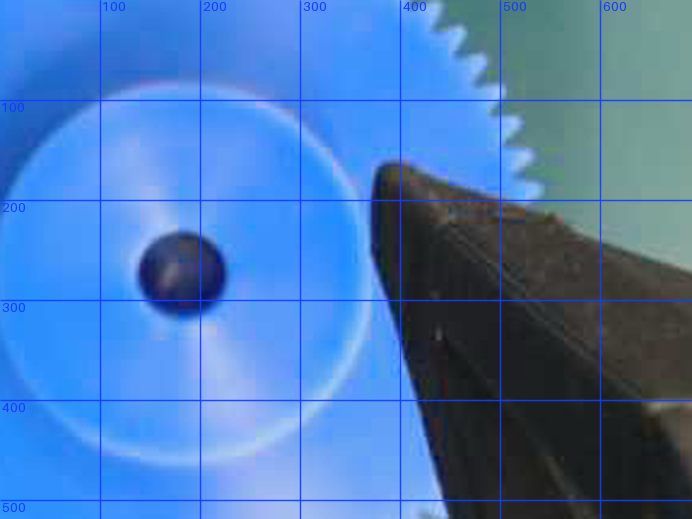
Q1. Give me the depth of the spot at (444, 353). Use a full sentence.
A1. In this image, the depth of the spot at (444, 353) is roughly 0.147 m.

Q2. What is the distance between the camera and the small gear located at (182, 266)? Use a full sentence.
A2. Along the camera's viewing axis, the small gear located at (182, 266) is 0.208 m out.

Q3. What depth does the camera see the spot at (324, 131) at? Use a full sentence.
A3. From where the picture was taken, the spot at (324, 131) is about 0.212 m away.

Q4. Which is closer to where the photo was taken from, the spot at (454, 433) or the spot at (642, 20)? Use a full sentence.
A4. Of the spot at (454, 433) and the spot at (642, 20), the camera is closer to the spot at (454, 433).

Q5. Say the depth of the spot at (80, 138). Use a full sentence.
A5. In this image, the depth of the spot at (80, 138) is roughly 0.206 m.

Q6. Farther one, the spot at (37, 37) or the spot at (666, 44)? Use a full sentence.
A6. Between the spot at (666, 44) and the spot at (37, 37), the one that lies farther from the camera is the spot at (666, 44).

